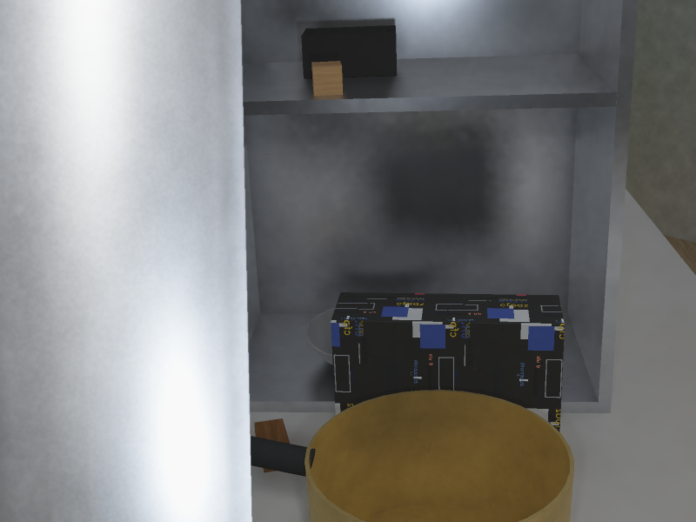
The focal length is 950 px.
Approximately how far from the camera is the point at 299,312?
1.217 metres

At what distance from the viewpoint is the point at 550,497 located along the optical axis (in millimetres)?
757

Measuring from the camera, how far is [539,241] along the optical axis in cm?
115.8

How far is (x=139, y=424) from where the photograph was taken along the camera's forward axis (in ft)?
0.716

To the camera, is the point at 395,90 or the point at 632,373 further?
the point at 632,373

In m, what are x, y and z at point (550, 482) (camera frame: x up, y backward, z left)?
(-0.176, -0.754, -0.160)

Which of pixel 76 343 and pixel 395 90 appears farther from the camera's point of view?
pixel 395 90

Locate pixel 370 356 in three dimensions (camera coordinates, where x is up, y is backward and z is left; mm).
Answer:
(-86, -855, -20)

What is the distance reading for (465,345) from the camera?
2.755 feet

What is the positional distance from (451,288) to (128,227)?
3.258ft

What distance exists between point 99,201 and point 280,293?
3.284ft

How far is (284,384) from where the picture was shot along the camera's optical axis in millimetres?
1040

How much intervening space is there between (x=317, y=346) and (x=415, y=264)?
182mm

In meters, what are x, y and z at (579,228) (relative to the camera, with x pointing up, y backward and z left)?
(0.037, -1.085, -0.265)

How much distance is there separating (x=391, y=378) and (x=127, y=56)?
674 millimetres

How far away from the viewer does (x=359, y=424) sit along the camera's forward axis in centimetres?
79.1

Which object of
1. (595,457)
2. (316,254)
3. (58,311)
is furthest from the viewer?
(316,254)

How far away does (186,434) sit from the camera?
0.740 feet

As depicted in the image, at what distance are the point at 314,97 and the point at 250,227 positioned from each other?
0.295m

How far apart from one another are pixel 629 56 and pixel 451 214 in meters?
0.352

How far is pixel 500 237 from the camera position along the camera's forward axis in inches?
45.69

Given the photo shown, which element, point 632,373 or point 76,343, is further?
point 632,373

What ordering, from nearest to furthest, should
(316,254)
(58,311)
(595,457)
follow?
(58,311), (595,457), (316,254)
